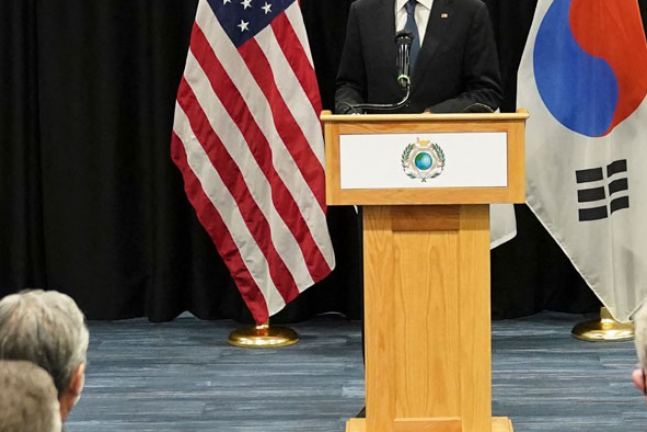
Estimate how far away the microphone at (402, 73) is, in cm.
666.0
